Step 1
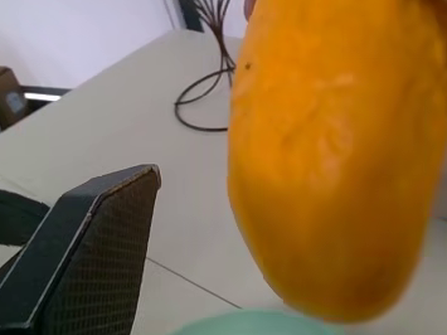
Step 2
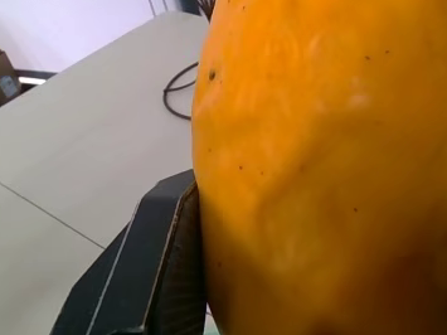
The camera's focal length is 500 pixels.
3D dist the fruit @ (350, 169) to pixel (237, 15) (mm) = 28
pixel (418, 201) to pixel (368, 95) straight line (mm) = 16
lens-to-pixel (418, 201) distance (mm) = 65
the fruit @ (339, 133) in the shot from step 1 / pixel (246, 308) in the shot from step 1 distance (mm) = 290
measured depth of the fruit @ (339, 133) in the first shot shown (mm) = 89
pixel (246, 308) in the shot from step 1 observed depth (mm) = 358
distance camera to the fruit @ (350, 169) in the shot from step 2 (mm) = 63
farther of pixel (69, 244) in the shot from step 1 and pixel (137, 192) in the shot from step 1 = pixel (137, 192) in the shot from step 1
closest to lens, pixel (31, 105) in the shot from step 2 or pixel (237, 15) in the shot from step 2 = pixel (237, 15) in the shot from step 2
